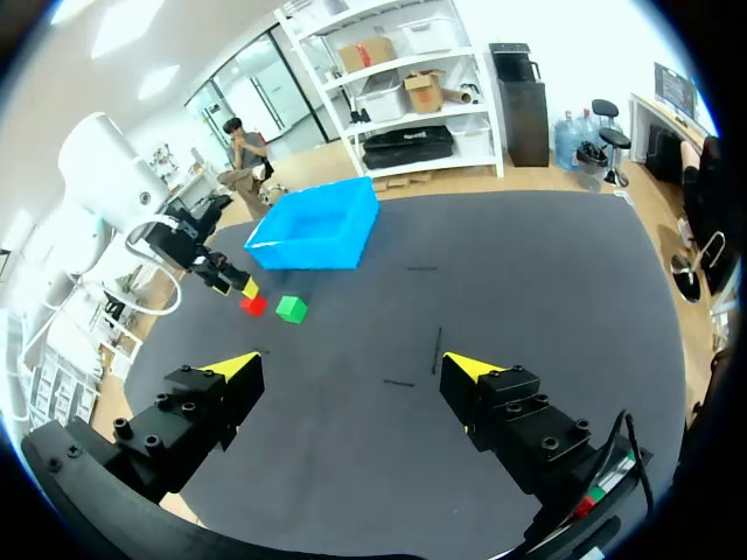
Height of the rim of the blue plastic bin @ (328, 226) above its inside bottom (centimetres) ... 7.3 centimetres
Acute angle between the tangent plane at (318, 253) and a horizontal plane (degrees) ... 86 deg
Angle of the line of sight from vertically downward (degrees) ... 44 deg
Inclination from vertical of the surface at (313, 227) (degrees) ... 86 deg
